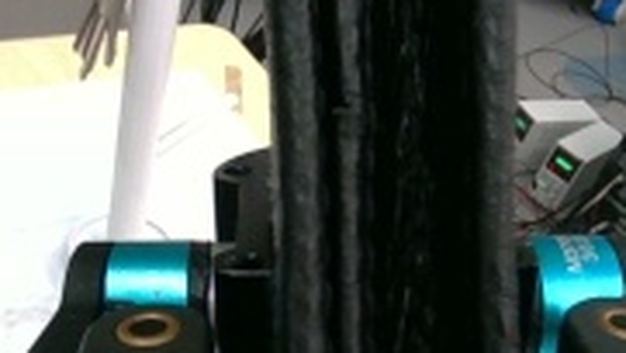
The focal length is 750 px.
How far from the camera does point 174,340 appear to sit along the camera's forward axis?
73 millimetres

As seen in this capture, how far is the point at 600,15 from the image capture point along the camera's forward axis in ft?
9.298

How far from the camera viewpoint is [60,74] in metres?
0.542

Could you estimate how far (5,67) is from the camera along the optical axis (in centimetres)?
53.2

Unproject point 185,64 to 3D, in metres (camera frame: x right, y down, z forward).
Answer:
(-0.103, -0.089, 0.612)

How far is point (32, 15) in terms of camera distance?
1.855 metres

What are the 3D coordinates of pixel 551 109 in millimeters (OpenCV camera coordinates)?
(561, -154, 1819)

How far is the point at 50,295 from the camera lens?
15.09 inches

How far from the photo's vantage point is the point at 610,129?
1796mm

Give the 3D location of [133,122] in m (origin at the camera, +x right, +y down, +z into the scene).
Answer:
(-0.082, -0.024, 0.345)

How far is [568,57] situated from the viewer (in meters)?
2.490

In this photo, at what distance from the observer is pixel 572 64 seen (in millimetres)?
2447
